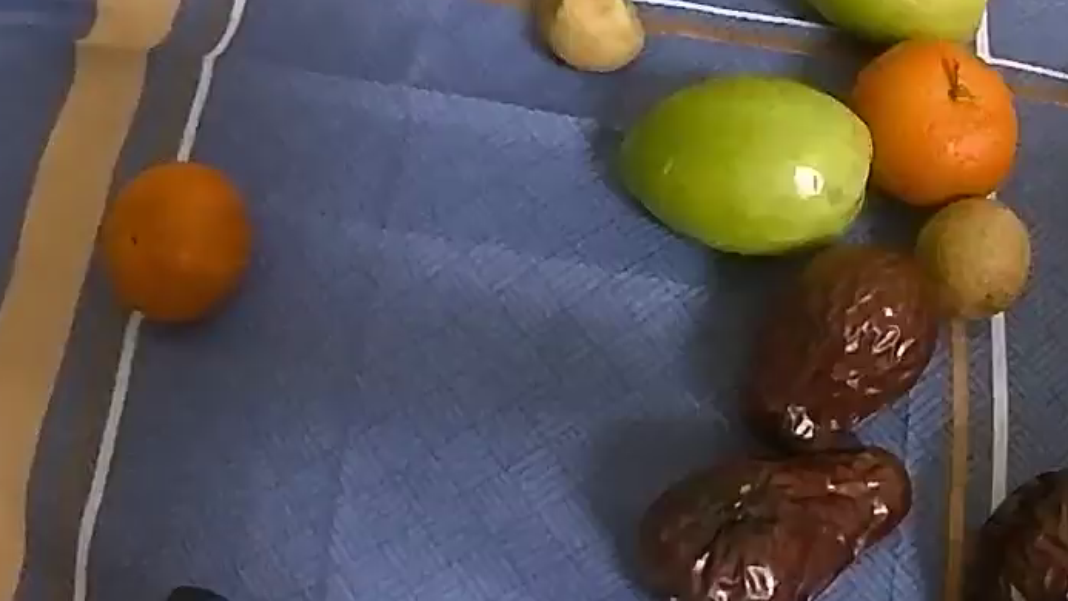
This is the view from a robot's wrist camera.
> Give me the longest visible dimension of the green fruit at <748, 161>. Tell me briefly.
End to end, the green fruit at <748, 161> spans about 5.2 cm.
> Before the grasp: does the green fruit at <748, 161> fit within a 5 cm grip aperture? Yes or no?
Yes
